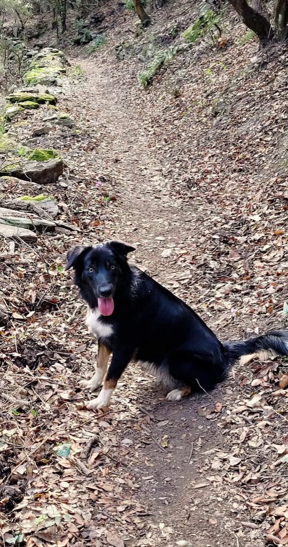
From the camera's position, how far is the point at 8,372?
4.28 metres

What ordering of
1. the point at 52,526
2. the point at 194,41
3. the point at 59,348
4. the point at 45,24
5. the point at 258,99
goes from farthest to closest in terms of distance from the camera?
the point at 45,24 → the point at 194,41 → the point at 258,99 → the point at 59,348 → the point at 52,526

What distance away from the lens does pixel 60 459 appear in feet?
11.7

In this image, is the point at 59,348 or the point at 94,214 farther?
the point at 94,214

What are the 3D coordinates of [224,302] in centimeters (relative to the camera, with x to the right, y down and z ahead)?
(106, 37, 588)

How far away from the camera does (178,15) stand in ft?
65.4

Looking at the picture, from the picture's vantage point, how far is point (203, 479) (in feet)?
12.1

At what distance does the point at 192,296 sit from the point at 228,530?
3.41 meters

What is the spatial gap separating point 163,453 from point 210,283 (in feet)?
9.56

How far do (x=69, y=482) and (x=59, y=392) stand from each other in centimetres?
112

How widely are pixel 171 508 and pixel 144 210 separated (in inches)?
254

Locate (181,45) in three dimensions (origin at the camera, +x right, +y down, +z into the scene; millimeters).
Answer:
(1387, -8470, 16656)

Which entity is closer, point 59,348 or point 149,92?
point 59,348

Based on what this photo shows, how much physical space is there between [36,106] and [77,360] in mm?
11157

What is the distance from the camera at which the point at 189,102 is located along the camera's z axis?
43.0 ft

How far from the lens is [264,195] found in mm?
7625

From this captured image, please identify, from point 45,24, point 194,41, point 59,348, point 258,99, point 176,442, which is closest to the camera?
point 176,442

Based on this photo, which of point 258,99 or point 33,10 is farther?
point 33,10

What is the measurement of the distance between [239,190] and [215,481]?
5807mm

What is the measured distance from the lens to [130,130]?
14227 millimetres

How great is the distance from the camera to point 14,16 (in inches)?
1209

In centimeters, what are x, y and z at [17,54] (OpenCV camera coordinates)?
(-712, -1230, 2525)

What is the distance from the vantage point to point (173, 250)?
7512mm
